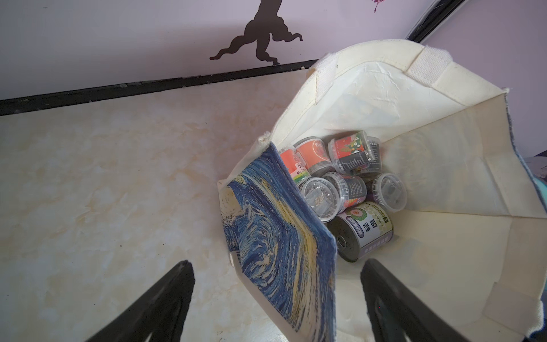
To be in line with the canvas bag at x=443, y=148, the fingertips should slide 27 centimeters to the right.
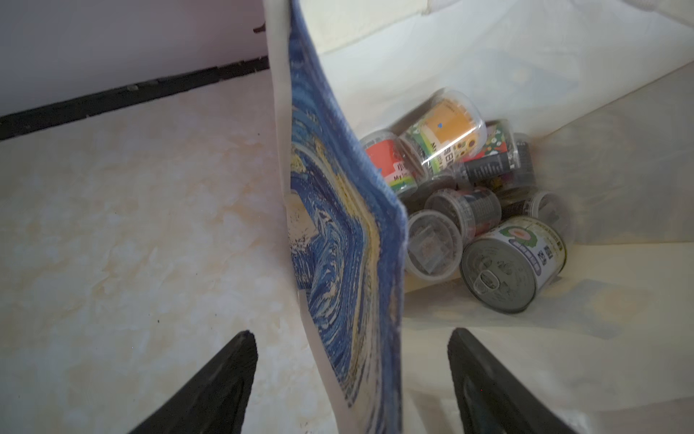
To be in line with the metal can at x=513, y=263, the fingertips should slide 16 centimeters to the right.
